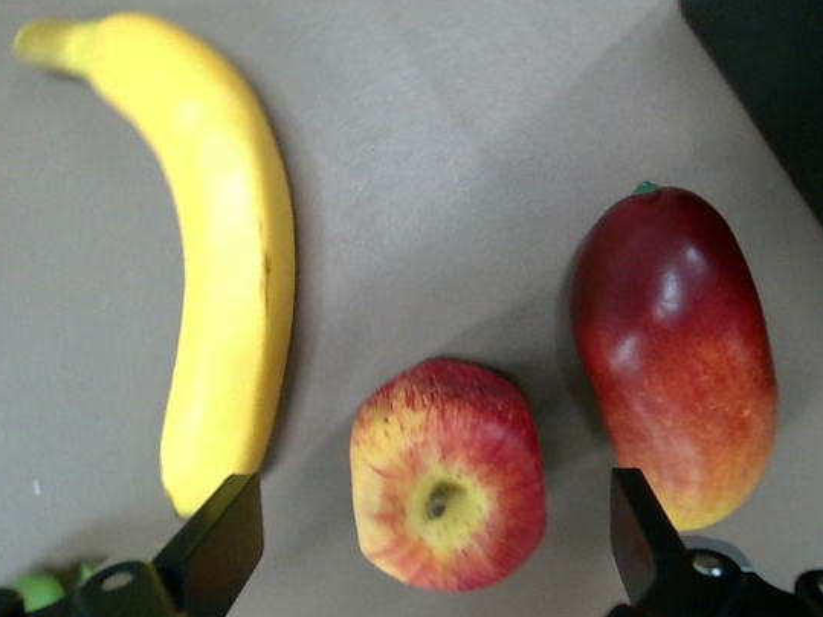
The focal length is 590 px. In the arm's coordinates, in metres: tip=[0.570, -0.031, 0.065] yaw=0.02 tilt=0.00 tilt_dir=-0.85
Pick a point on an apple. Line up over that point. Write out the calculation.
Apple: at (445, 472)
Where the gripper would land: (442, 459)
Offset right in the image ≈ 0.001 m
Offset up in the image ≈ -0.004 m
Image right, in the arm's axes = (cos(yaw), sin(yaw)) = (cos(0.02), sin(0.02)) = (1.000, 0.020)
Image up, in the arm's axes = (-sin(yaw), cos(yaw)) = (-0.020, 1.000)
Move = offset right × image right + offset up × image up = 0.001 × (1.000, 0.020) + (-0.004) × (-0.020, 1.000) = (0.001, -0.004) m
Goal = tip + move = (0.570, -0.031) + (0.001, -0.004) = (0.571, -0.035) m
Length of the move = √(0.001² + (-0.004)²) = 0.004 m
Lined up already (within 0.02 m)? 0.004 < 0.02, so yes
